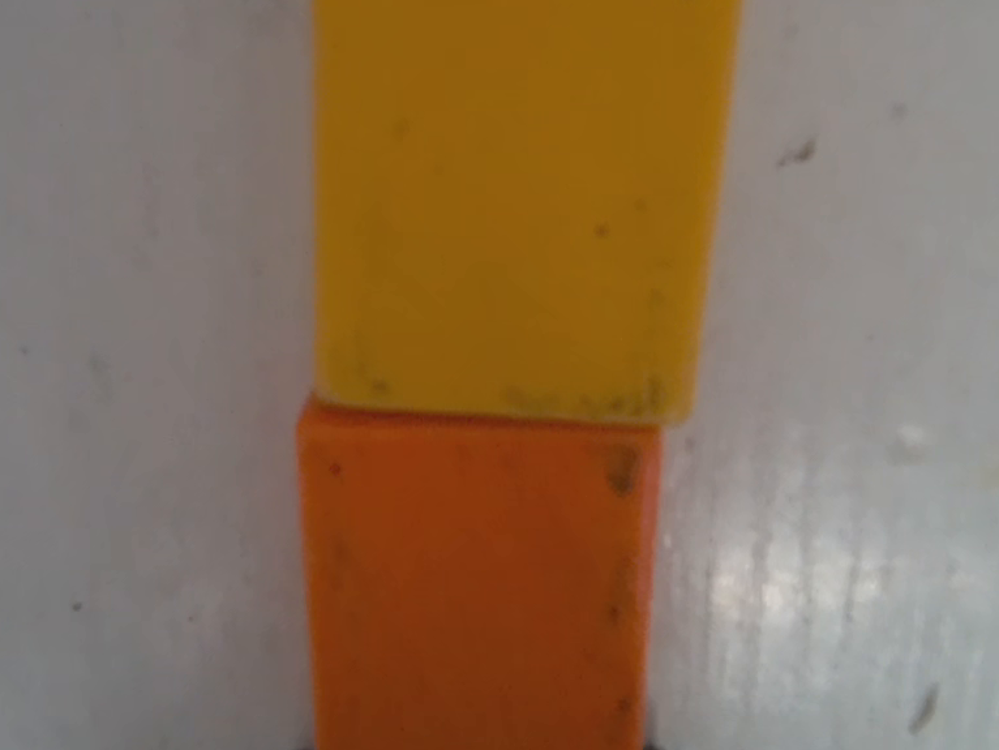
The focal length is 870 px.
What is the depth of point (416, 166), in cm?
6.4
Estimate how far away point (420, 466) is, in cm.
7.0
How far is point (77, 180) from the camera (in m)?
0.075
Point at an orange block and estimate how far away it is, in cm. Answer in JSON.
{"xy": [479, 532], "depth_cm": 7.1}
